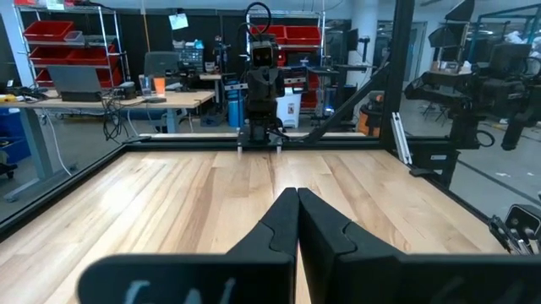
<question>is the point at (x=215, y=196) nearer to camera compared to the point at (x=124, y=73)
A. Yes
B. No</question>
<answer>A</answer>
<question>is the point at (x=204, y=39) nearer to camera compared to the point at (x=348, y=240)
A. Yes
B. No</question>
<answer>B</answer>
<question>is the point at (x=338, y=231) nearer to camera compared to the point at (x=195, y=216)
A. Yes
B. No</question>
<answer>A</answer>
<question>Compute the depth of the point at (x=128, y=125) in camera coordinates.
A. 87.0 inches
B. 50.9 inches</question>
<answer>A</answer>
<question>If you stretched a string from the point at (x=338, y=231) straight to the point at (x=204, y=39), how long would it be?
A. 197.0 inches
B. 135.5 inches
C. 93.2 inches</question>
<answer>A</answer>
